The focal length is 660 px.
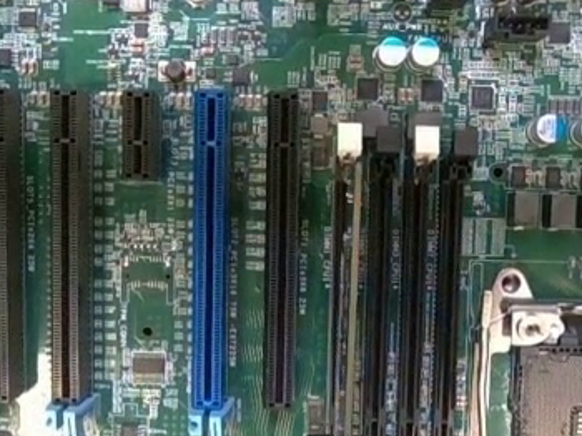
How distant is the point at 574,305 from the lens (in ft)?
0.617

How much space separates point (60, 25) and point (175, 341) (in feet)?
0.322

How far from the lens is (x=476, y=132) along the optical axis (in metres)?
0.176

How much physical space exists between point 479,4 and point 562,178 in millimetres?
56

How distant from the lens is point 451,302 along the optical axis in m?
0.189

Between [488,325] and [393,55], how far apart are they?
0.081 m

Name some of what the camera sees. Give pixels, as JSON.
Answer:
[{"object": "ram", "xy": [351, 315]}]

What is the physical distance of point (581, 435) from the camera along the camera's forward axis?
0.624 ft

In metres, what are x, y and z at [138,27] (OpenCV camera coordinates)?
(-0.044, -0.055, 0.192)

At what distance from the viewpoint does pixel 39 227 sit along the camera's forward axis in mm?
193

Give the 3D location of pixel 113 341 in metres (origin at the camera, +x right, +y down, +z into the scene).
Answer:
(-0.053, 0.037, 0.194)

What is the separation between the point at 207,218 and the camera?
0.609 feet

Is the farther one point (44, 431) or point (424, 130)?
point (44, 431)

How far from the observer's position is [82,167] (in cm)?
18.7

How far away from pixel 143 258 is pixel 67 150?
0.123 feet

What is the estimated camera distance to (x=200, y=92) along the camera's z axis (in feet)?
0.595
